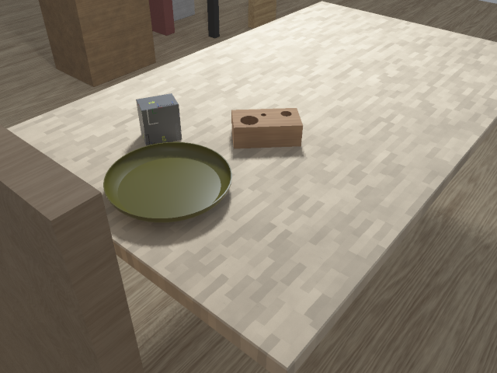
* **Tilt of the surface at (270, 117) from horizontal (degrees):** 0
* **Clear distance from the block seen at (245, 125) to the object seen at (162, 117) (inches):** 3.6
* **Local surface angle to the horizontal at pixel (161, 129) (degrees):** 90
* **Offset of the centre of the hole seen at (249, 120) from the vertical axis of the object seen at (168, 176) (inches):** 7.5
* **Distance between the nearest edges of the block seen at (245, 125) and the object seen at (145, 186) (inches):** 2.2
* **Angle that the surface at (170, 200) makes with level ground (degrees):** 0
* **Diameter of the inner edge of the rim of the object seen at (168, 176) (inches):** 7.5
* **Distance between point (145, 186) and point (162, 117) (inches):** 5.6
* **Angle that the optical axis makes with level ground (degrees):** 38
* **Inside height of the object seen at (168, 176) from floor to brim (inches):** 0.8
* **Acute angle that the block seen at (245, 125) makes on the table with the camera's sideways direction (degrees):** 5
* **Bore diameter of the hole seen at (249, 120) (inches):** 1.3
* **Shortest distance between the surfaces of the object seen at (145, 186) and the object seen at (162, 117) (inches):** 1.5
